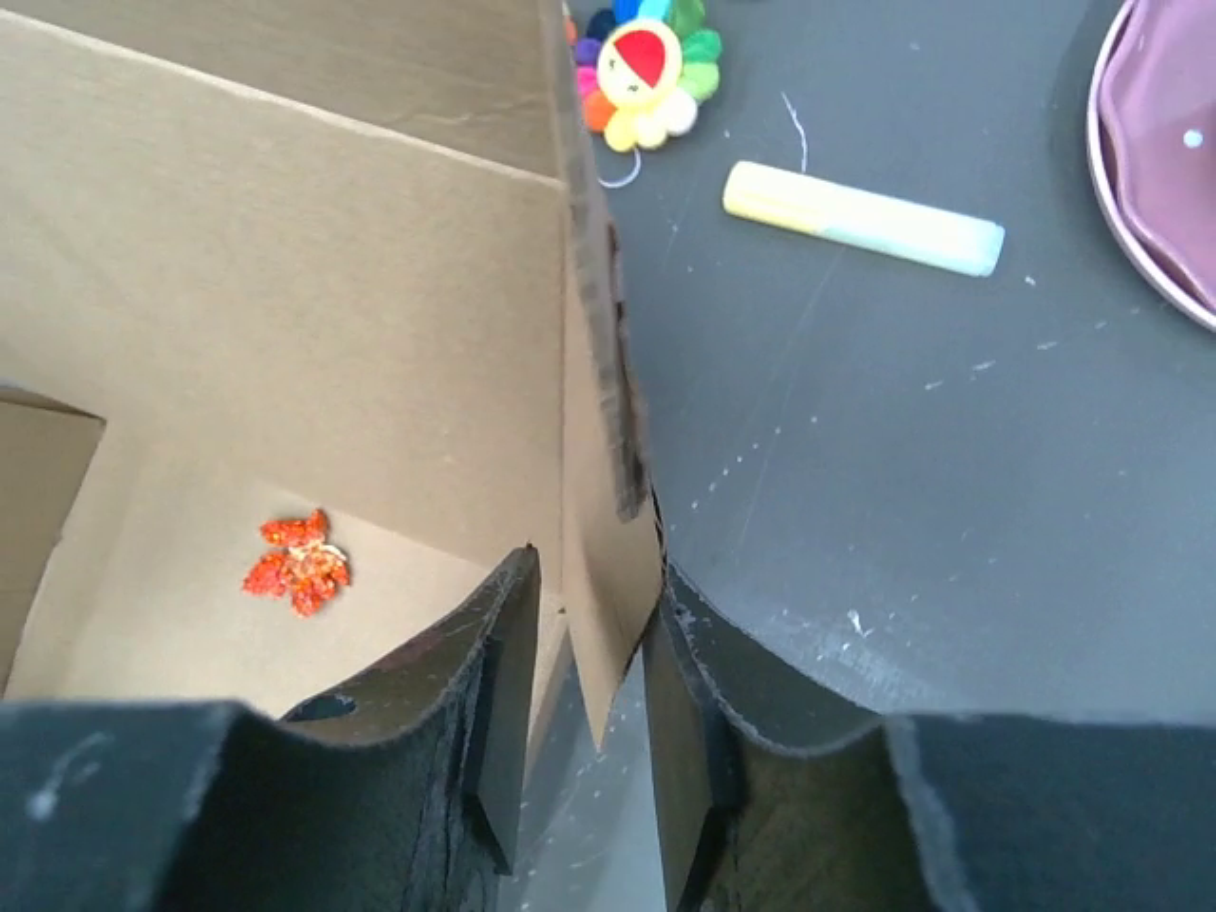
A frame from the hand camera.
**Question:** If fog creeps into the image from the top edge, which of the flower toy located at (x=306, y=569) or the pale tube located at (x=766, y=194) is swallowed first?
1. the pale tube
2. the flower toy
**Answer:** 1

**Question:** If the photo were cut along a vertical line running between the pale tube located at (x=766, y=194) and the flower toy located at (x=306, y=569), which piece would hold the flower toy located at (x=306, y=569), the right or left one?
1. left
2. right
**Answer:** 1

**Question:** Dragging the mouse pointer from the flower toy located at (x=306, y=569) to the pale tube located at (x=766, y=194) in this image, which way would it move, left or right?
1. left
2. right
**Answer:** 2

